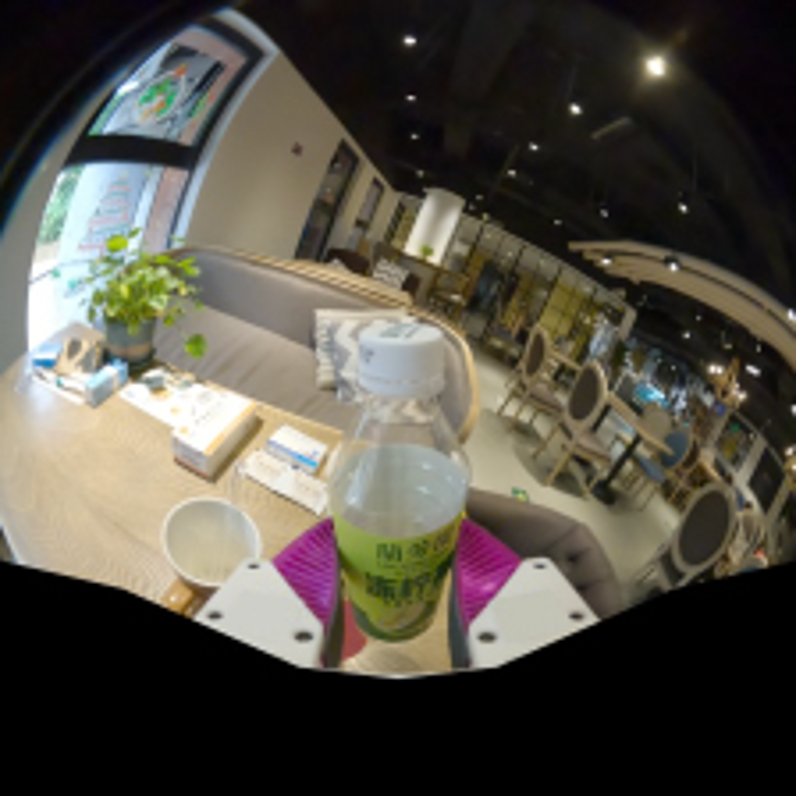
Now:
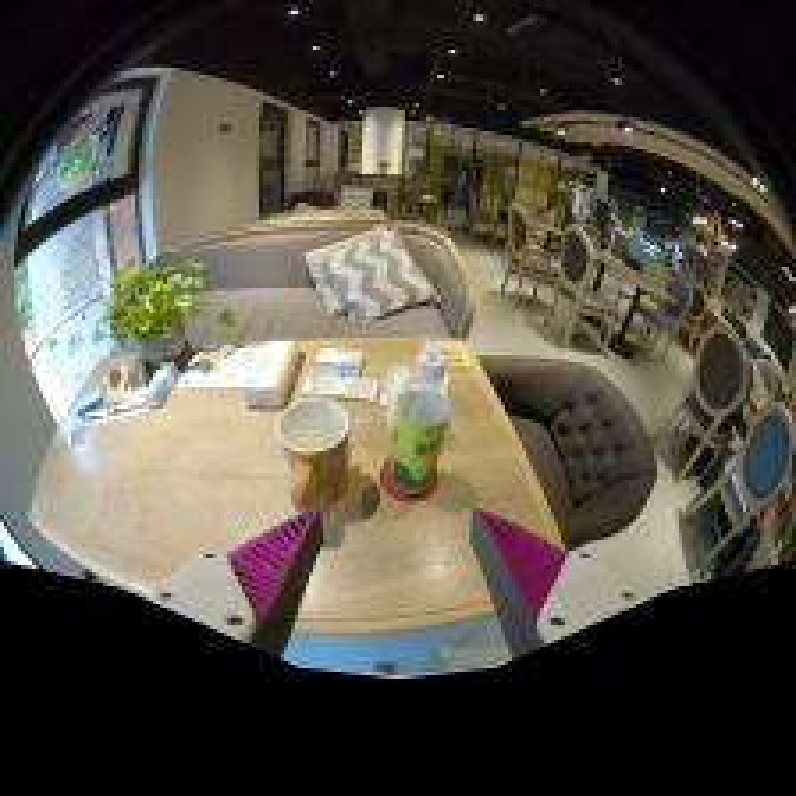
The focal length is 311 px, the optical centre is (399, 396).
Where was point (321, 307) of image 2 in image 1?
[312, 373]
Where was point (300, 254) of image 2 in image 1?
[312, 308]
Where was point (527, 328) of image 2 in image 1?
[515, 457]
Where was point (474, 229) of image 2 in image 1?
[490, 342]
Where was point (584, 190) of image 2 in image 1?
[607, 326]
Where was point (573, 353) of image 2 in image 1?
[555, 493]
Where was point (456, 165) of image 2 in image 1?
[493, 273]
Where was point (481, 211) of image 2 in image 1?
[502, 326]
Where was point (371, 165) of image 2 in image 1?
[415, 247]
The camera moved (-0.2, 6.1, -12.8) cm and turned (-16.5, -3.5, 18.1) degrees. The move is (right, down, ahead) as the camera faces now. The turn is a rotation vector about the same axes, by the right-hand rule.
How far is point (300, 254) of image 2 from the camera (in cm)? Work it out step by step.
Same point in image 1: (312, 308)
Lens distortion: too large to triangulate
Depth ≈ 139.7 cm
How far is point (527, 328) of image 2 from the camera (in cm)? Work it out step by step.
Same point in image 1: (515, 457)
Lens distortion: too large to triangulate
Depth ≈ 251.7 cm
